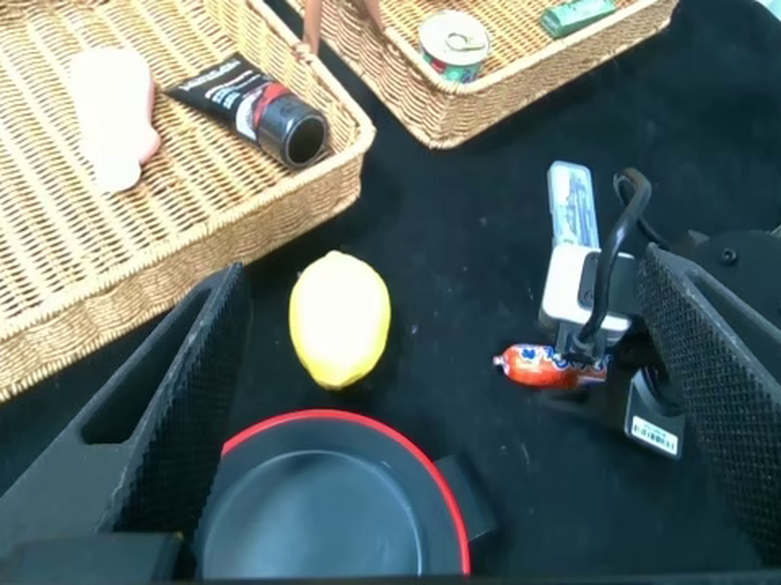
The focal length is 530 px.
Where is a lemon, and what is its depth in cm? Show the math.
Location: (340, 298)
Endpoints: (340, 252), (340, 387)
Size in pixels = 387 − 252 = 135 px
True size ≈ 8.4 cm
Depth = focal length × true size / size in pixels = 530 × 8.4 / 135 = 33.0 cm
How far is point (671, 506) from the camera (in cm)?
35.2
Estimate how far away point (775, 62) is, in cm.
61.2
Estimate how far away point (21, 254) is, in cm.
33.9
